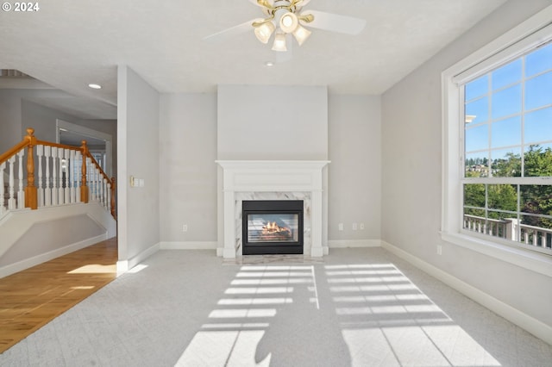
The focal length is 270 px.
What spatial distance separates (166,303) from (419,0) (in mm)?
3513

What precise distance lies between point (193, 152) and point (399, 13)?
352 centimetres

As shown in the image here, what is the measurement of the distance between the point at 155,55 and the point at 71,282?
9.29 feet

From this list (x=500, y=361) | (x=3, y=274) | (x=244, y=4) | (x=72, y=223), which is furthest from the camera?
(x=72, y=223)

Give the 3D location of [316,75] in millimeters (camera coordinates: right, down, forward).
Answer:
(588, -1552, 3859)

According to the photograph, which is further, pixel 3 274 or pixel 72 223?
pixel 72 223

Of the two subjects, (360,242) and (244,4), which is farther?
(360,242)

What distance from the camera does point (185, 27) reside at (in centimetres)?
267

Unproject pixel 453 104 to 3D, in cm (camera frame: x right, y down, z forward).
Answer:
(197, -88, 299)

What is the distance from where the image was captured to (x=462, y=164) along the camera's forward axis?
298cm

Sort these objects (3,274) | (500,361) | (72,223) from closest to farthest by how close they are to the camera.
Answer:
(500,361)
(3,274)
(72,223)

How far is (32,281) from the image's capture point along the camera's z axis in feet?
10.2

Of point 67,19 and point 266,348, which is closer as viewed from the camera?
point 266,348

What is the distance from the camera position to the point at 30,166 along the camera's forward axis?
3.72m

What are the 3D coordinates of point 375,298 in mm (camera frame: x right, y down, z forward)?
(972, 1124, 2627)

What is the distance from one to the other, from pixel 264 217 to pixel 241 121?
5.13 feet

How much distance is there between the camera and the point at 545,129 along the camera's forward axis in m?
2.10

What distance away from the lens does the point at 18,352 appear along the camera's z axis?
1790 millimetres

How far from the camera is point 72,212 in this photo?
14.4ft

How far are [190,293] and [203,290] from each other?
14cm

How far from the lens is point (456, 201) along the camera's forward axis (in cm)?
302

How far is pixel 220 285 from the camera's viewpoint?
2984mm

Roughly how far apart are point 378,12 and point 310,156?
2227 mm
